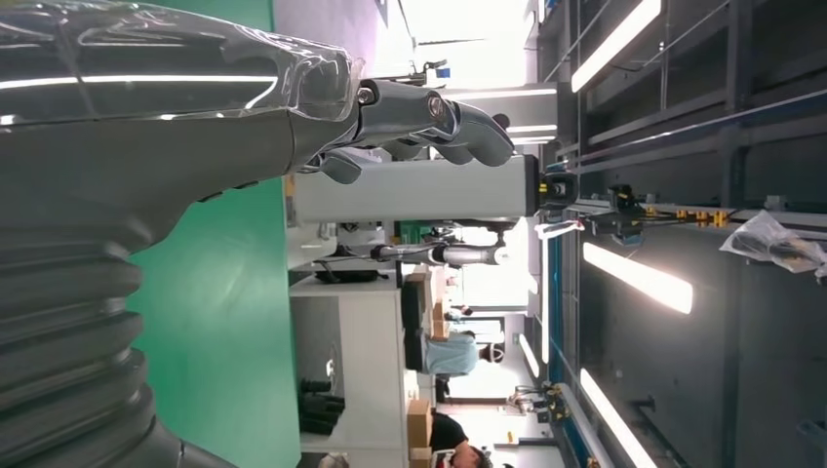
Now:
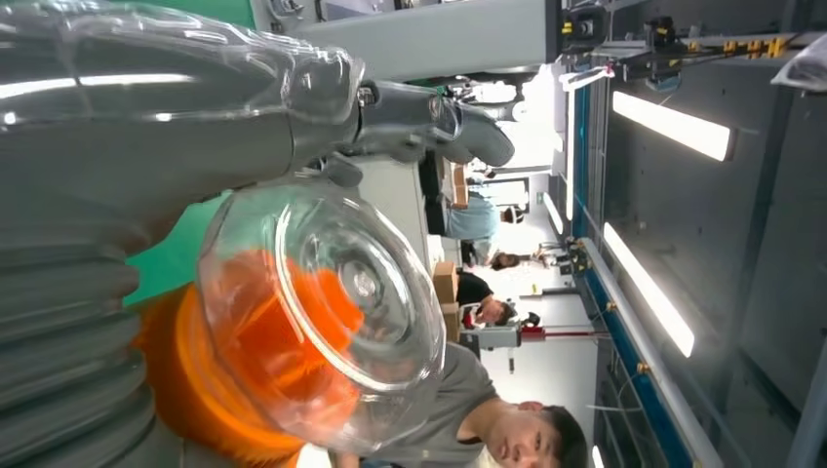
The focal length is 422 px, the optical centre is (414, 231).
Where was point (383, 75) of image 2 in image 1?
[380, 214]
